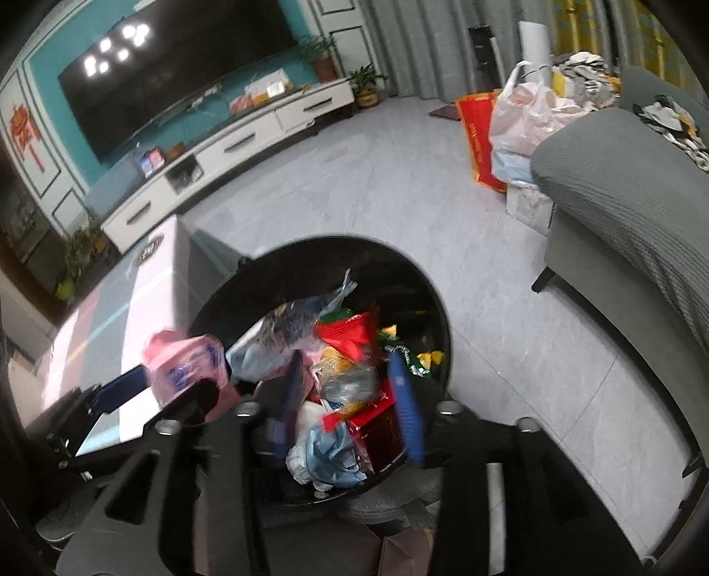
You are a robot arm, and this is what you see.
more distant: the spot at pixel column 431, row 262 or the spot at pixel column 216, row 244	spot at pixel column 431, row 262
more distant: the spot at pixel column 440, row 460 or the spot at pixel column 195, row 251	spot at pixel column 195, row 251
more distant: the spot at pixel column 543, row 254 or the spot at pixel column 339, row 292	spot at pixel column 543, row 254
the spot at pixel column 342, row 515 distance from viewpoint (millimetres)	238
Euclidean distance the spot at pixel column 543, row 254 to the spot at pixel column 440, row 460 (millimetres)	798
